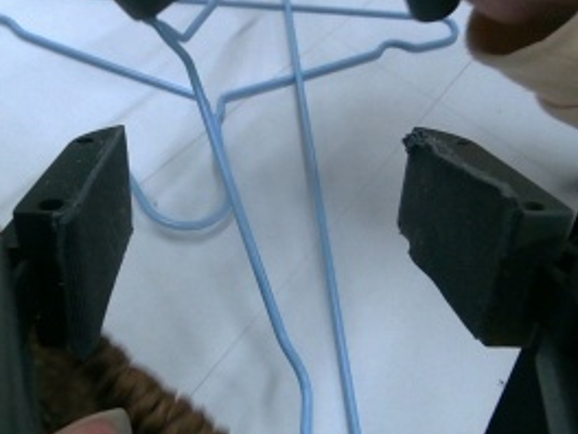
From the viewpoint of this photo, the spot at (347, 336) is 23.0 centimeters away.
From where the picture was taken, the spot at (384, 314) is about 24.1 centimeters away.
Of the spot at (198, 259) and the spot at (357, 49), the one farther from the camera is the spot at (357, 49).
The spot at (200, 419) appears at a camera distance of 8.5 centimeters.
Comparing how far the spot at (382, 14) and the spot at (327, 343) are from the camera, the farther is the spot at (382, 14).
